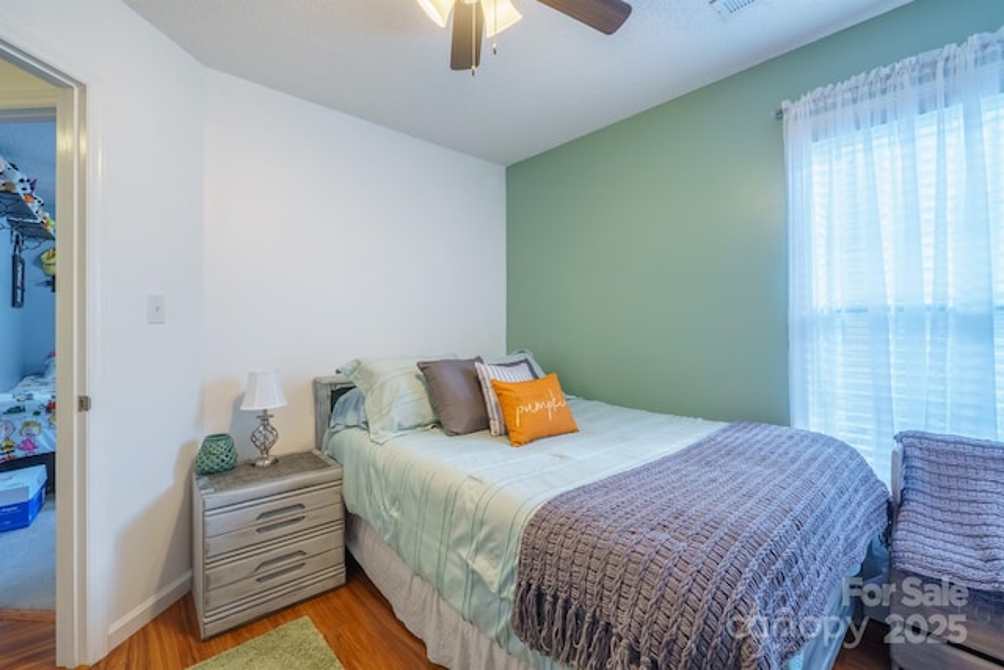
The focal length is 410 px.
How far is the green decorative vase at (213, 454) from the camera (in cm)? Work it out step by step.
Edges: (195, 458), (237, 458)
Physical size ≈ 19.7 cm
Size in the image = 237 - 195 = 42 px
Depth = focal length × physical size / size in the image = 410 × 19.7 / 42 = 192.3 cm
